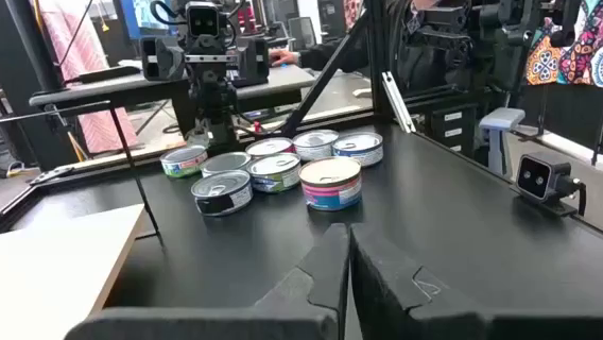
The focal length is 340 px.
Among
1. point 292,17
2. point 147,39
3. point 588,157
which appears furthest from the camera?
point 292,17

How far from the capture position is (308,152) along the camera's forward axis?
605 mm

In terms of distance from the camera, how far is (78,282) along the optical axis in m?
0.320

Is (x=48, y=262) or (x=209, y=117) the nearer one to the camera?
(x=48, y=262)

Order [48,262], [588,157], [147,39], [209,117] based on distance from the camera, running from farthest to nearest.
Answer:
1. [588,157]
2. [209,117]
3. [147,39]
4. [48,262]

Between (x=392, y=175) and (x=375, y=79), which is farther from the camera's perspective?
(x=375, y=79)

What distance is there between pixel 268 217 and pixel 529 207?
1.049 ft

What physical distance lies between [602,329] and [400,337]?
3.2cm

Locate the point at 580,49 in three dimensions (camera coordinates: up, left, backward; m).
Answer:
(0.727, -1.681, -1.993)

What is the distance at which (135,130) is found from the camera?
4184 mm

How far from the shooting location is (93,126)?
12.141 feet

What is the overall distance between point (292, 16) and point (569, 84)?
3474 millimetres

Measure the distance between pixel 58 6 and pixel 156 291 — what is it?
149.18 inches

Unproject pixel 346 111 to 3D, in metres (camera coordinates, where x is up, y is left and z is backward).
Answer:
(0.141, -0.109, -0.824)

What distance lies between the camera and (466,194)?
429 millimetres

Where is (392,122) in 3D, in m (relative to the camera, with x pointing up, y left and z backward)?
(0.103, -0.199, -0.746)

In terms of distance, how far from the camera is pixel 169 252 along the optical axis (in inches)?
16.81

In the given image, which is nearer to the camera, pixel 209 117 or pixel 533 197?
pixel 533 197

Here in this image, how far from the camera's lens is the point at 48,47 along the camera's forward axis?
99.0cm

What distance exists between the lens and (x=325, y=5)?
4.674 m

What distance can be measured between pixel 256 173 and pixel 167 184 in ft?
0.661

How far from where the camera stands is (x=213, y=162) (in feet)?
1.975

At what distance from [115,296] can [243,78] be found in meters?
0.341
